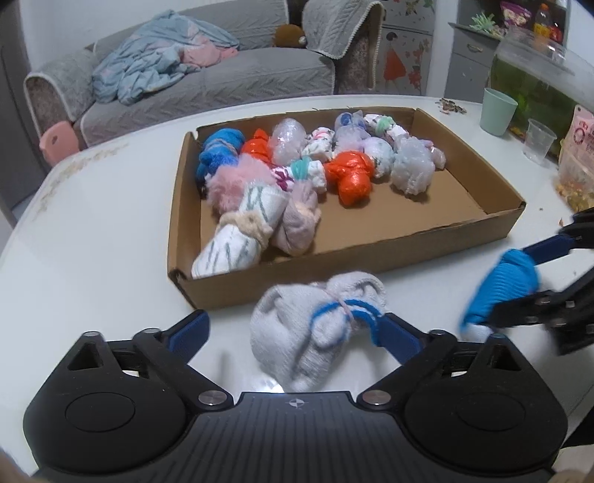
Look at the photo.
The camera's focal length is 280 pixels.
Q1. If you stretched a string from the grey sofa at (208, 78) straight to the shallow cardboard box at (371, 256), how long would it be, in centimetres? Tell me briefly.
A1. ~112.9 cm

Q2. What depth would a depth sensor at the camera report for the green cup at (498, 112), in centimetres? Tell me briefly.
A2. That's 37.4 cm.

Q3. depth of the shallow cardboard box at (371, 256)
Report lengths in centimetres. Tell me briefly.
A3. Around 19.6 cm.

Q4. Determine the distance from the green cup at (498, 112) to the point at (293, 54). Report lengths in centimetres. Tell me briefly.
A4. ~104.8 cm

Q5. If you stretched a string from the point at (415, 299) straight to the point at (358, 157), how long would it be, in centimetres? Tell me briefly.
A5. They're about 14.7 cm apart.

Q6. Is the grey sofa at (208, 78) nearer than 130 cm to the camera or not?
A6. yes

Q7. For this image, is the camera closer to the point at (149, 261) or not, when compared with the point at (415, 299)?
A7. no

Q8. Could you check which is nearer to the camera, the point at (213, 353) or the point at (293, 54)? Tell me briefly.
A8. Pretty sure it's the point at (213, 353).

